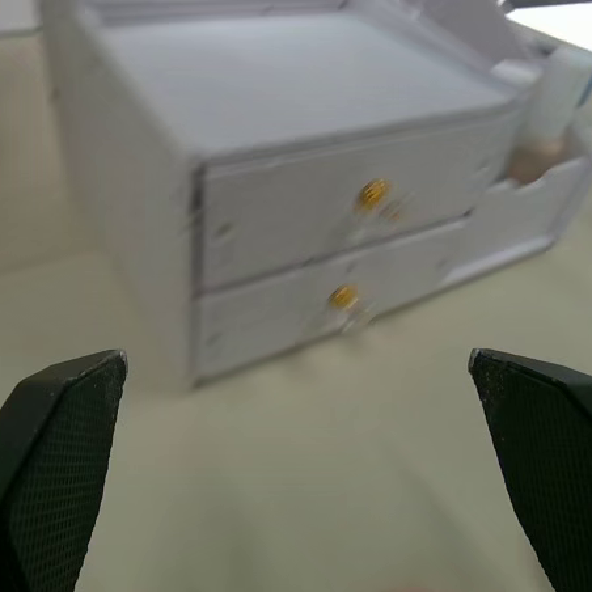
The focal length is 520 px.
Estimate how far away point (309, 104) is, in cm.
19.7
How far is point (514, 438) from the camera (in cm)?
8.6
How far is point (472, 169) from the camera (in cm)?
23.7
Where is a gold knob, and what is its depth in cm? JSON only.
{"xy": [376, 190], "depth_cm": 20.8}
